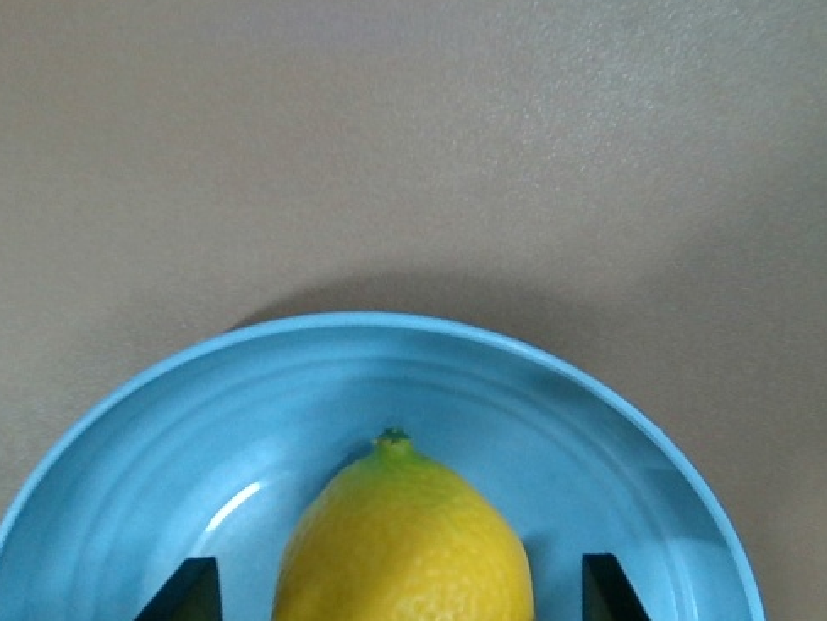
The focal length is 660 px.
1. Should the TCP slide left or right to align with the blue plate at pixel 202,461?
Left, no doubt.
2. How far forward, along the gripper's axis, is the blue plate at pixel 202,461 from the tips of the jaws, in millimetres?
Around 7 millimetres forward.
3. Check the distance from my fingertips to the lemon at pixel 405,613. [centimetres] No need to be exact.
Distance is 4 centimetres.
